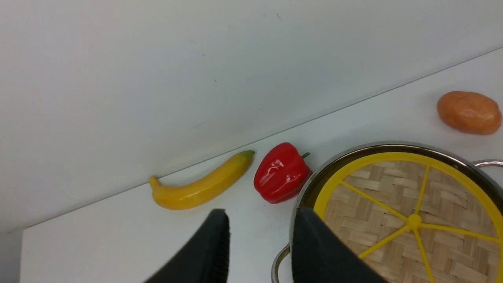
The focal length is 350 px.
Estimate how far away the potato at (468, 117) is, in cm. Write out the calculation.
True size: about 6.5 cm
Edges: (466, 132), (472, 91)
Size in pixels = sqrt((472 - 466)^2 + (132 - 91)^2) = 41 px
Distance = focal length * true size / size in pixels = 350 * 6.5 / 41 = 55.5 cm
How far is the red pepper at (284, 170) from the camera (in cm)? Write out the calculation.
True size: about 8.8 cm
Edges: (265, 199), (297, 151)
Size in pixels = sqrt((297 - 265)^2 + (199 - 151)^2) = 58 px
Distance = focal length * true size / size in pixels = 350 * 8.8 / 58 = 53.1 cm
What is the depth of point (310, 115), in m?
0.64
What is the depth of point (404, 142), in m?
0.51
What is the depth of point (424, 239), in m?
0.39
